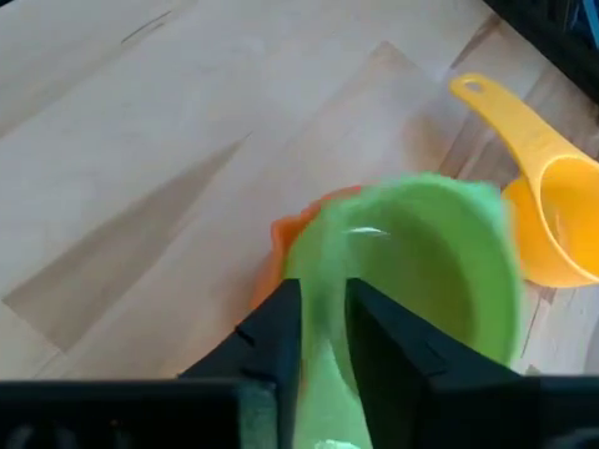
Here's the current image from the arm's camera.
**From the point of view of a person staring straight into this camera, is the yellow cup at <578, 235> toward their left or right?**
Left

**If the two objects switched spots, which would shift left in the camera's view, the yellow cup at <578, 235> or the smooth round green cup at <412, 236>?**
The yellow cup

